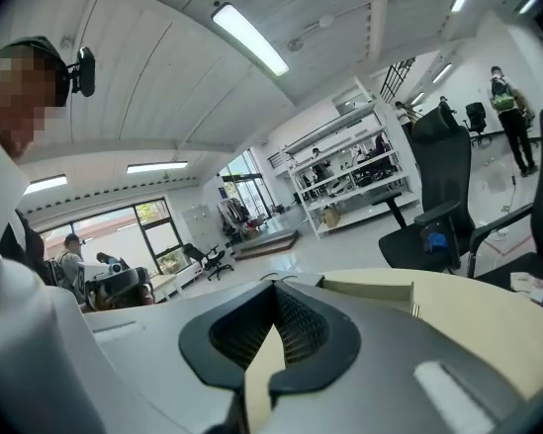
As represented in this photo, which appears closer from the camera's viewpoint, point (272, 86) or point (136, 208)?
point (272, 86)

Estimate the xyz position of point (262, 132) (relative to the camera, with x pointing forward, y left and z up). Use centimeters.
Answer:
(324.7, 21.7, 200.7)

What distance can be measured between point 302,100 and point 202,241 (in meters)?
4.30

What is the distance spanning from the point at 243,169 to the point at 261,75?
4.33 m

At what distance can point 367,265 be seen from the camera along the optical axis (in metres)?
1.50

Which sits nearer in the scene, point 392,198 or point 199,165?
point 392,198

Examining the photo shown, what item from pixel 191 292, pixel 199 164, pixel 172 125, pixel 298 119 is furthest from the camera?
pixel 298 119

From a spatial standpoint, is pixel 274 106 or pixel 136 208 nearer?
pixel 274 106

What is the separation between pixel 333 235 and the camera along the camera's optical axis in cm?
267.1

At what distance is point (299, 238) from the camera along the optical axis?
3416 millimetres

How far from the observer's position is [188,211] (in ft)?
12.60

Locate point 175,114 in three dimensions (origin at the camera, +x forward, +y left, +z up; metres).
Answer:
(1.752, 1.474, 1.552)

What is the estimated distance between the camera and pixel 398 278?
0.25 metres

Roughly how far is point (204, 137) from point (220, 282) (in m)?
3.13

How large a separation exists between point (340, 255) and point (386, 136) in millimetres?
2415

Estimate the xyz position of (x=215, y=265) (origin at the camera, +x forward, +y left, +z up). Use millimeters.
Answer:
(3334, 1328, -1153)

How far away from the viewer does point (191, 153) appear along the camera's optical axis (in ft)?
10.28

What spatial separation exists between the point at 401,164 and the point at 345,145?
117.0 centimetres

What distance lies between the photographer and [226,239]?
505.6 centimetres

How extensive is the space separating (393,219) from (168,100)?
3776 mm

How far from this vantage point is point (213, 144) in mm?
3134

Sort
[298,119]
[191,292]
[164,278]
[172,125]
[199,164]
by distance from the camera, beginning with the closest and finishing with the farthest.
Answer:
[164,278]
[172,125]
[191,292]
[199,164]
[298,119]

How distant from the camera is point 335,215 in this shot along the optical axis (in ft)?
8.70
